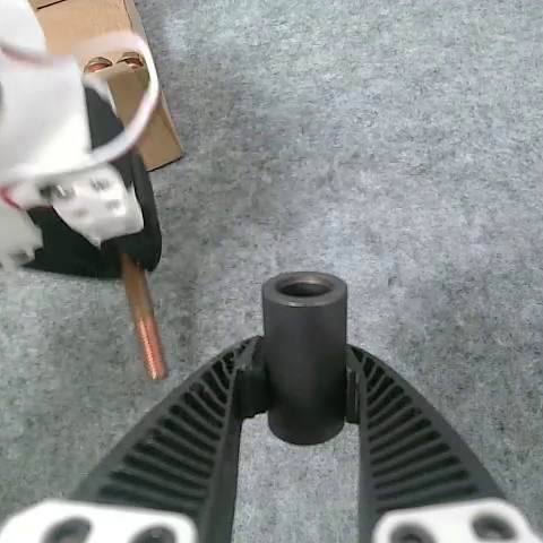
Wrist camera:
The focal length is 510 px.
The dark sleeve at (304, 322): how wide? Roughly is fine. 0.02 meters
Give me the longest visible dimension of the dark sleeve at (304, 322). Roughly is fine. 0.04 meters
